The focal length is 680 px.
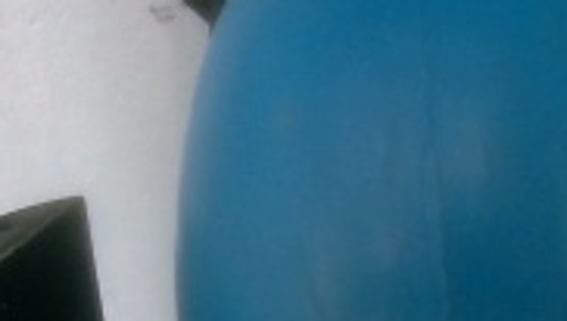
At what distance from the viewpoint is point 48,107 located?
26.7cm

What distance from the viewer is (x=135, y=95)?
260 mm

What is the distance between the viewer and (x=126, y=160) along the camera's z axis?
0.267 m

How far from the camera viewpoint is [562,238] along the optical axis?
7.5 centimetres

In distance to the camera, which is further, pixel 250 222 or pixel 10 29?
pixel 10 29

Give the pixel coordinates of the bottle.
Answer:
(447, 166)

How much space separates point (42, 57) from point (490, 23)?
0.216 meters

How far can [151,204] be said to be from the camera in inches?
10.59

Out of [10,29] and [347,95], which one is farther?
[10,29]

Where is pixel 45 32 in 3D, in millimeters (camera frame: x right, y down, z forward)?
(-86, -46, 260)

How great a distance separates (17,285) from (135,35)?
18.5cm

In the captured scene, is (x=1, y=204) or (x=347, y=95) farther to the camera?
(x=1, y=204)

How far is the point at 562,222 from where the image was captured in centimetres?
7.5

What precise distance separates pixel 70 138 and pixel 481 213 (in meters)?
0.220

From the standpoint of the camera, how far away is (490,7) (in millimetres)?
81

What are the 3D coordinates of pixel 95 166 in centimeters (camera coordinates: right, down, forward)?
(-7.1, 0.3, 26.9)

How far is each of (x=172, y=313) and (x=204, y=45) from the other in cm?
10.8

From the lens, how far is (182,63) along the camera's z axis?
0.834ft
